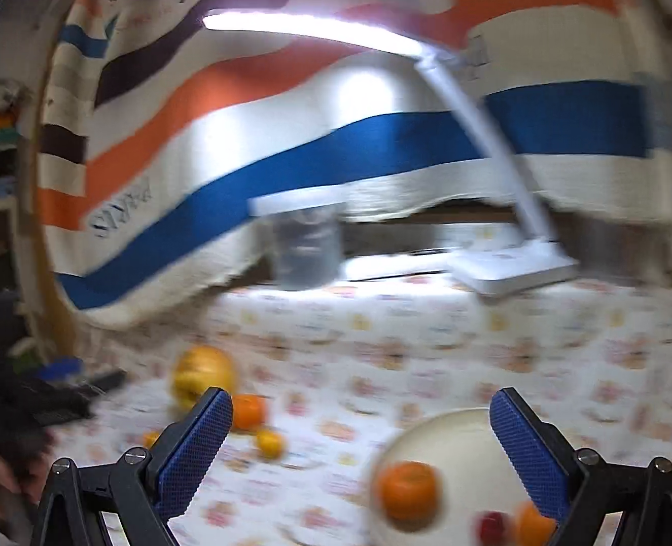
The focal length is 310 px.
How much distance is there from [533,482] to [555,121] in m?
0.259

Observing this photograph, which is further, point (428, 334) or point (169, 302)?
point (169, 302)

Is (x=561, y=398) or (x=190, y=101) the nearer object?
(x=561, y=398)

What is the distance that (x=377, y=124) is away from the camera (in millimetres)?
291

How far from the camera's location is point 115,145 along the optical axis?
330 millimetres

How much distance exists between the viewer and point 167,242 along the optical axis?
0.342 metres

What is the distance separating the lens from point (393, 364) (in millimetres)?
299

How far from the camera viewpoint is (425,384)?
289 millimetres

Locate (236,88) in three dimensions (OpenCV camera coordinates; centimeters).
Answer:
(-12.4, -22.4, 31.5)

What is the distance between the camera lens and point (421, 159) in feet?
1.042

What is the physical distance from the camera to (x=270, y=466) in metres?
0.258

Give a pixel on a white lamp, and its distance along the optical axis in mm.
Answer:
(508,266), 253 mm

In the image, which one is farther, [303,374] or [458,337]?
[303,374]

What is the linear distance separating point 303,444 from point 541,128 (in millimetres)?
378

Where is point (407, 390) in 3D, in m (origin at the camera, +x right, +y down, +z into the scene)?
(0.072, 0.119, 0.296)

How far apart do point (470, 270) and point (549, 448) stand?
0.718 feet

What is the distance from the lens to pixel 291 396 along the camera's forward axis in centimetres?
34.6

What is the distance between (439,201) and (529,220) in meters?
0.108

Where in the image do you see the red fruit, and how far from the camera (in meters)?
(492, 526), 0.136 meters

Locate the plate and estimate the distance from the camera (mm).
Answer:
(444, 434), 256 mm
